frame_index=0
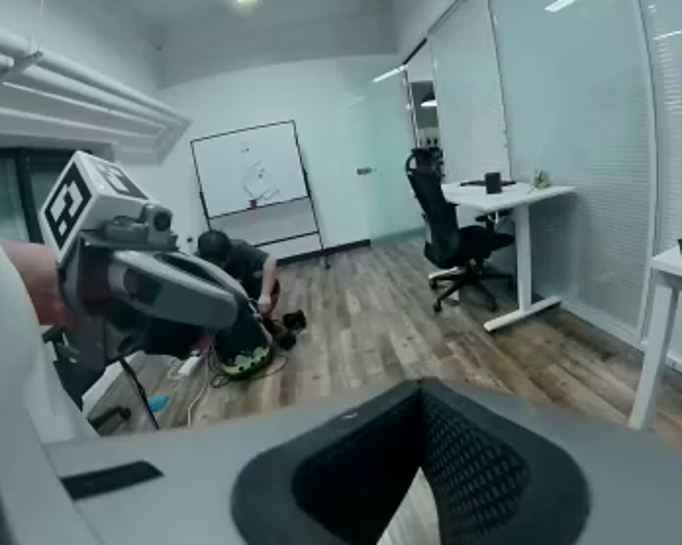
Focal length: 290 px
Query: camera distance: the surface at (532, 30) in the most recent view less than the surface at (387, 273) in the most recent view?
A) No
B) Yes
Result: B) Yes
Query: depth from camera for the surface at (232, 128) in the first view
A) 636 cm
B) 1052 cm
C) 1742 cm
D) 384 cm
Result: D) 384 cm
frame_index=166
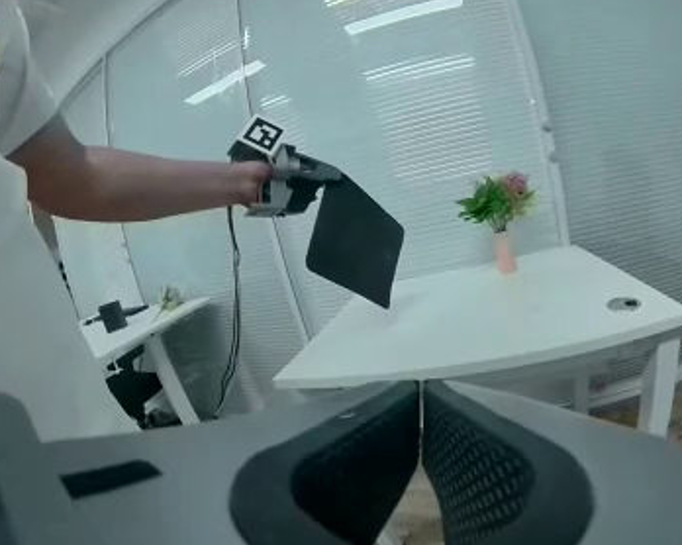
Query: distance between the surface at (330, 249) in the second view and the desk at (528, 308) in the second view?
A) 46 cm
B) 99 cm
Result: A) 46 cm
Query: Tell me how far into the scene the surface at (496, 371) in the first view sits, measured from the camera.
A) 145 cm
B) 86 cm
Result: A) 145 cm
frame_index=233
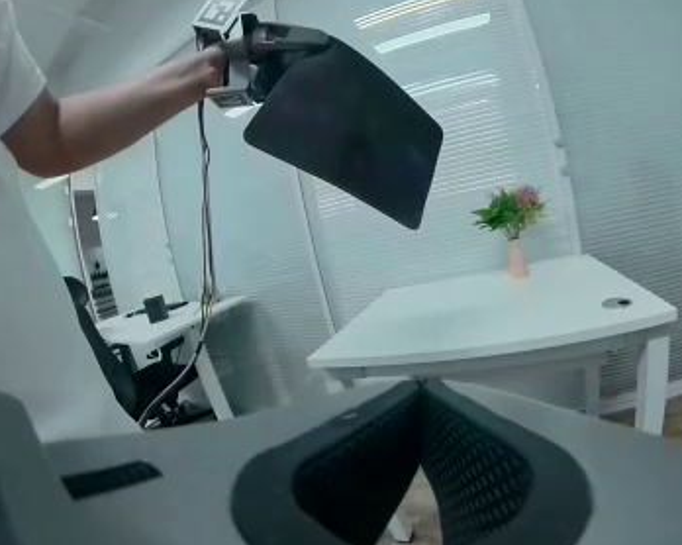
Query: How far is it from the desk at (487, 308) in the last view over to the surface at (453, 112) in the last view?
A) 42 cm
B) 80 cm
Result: B) 80 cm
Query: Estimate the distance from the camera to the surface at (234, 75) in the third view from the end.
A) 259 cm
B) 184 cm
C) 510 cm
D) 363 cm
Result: D) 363 cm
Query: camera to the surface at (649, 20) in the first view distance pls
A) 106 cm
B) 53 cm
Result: B) 53 cm
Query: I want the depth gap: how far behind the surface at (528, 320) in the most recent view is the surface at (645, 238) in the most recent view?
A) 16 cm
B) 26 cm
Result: A) 16 cm
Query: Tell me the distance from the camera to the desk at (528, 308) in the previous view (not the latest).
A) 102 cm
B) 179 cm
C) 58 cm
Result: C) 58 cm
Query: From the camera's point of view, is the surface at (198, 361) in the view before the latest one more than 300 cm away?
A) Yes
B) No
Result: B) No
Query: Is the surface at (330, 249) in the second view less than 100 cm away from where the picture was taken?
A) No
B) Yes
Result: B) Yes
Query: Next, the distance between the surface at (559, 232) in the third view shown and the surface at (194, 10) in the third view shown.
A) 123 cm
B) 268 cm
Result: B) 268 cm
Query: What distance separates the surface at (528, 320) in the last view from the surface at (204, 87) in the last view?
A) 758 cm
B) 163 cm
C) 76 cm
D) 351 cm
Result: C) 76 cm
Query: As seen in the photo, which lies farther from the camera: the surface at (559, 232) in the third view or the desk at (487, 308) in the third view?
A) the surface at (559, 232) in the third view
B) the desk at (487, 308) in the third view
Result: A) the surface at (559, 232) in the third view
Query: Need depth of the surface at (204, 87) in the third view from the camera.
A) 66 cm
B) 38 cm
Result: B) 38 cm
